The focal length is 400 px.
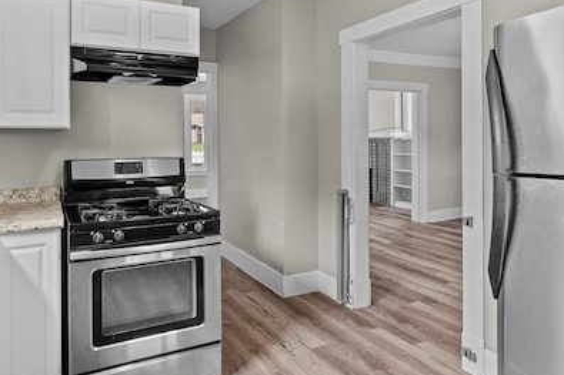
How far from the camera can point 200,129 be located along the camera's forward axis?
630cm

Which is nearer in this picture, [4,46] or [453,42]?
[4,46]

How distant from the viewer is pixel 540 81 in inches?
55.4

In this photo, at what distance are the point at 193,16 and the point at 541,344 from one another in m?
2.26

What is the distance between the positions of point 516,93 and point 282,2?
7.47 feet

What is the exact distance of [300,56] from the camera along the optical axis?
335cm

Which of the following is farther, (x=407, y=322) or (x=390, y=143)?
(x=390, y=143)

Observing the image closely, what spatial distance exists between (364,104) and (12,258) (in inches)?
104

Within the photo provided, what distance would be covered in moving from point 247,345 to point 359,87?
2.04 metres

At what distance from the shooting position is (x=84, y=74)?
2.06 metres

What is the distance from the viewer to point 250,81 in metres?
3.75

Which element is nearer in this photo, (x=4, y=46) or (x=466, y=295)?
(x=4, y=46)

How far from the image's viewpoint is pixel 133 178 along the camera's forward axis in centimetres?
240

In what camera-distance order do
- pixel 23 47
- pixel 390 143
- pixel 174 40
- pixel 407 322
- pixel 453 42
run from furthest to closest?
pixel 390 143, pixel 453 42, pixel 407 322, pixel 174 40, pixel 23 47

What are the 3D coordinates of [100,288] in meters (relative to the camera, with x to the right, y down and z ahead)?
(-0.86, 0.48, 1.80)

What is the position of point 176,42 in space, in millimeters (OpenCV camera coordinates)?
(-654, -899, 2298)

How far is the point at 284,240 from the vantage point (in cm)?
341

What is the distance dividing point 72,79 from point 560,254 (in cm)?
232

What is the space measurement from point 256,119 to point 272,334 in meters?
1.88

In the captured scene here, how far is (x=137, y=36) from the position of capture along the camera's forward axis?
7.12 feet

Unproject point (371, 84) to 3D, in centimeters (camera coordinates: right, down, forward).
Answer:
(122, -147, 577)

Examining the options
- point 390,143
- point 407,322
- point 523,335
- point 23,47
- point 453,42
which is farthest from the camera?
point 390,143

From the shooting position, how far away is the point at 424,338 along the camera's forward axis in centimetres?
290
